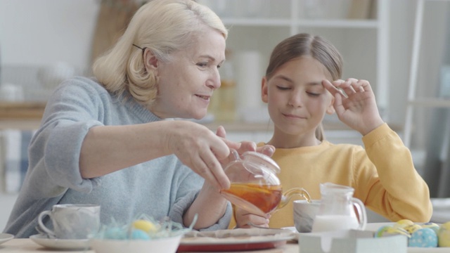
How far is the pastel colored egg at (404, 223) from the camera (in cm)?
182.1
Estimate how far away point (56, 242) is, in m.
1.721
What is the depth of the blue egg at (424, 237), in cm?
174.5
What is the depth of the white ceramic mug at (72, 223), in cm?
173.3
